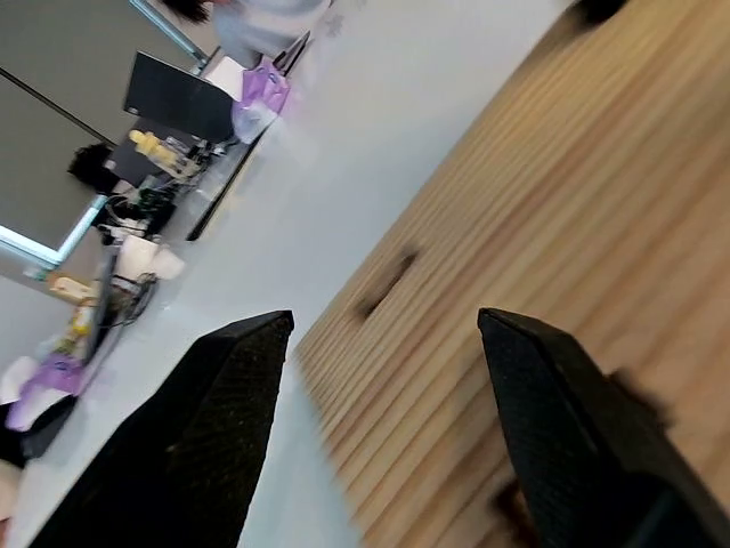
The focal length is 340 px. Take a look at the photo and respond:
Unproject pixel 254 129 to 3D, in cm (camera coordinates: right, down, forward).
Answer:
(-21.9, -30.2, 62.9)

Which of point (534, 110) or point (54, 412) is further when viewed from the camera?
point (54, 412)

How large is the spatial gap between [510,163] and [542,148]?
0.012 metres

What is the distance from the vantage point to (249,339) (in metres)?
0.075

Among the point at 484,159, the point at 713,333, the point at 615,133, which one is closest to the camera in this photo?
the point at 713,333

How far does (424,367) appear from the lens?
0.396ft

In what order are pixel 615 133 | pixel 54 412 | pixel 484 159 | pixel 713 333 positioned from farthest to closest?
pixel 54 412
pixel 484 159
pixel 615 133
pixel 713 333

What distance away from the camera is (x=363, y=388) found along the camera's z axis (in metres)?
0.136

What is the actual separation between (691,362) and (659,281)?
2.1cm

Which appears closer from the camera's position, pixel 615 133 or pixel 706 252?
pixel 706 252

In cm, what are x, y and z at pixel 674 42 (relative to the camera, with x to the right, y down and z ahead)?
(10.0, -8.5, 11.3)

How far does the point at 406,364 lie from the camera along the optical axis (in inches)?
5.00

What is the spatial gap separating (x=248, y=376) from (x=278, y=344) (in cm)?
1.9

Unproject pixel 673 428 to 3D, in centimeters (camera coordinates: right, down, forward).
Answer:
(6.2, 2.8, 7.1)

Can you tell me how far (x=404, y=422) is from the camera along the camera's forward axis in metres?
0.115

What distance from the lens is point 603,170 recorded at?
110mm

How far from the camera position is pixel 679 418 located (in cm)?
7.1

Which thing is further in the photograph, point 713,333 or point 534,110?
point 534,110

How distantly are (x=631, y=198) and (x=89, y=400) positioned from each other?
0.577 m

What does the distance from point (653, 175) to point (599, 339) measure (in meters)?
0.052

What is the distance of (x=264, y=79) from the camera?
0.623 m

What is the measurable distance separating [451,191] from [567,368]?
0.378 feet

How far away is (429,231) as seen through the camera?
0.156 metres
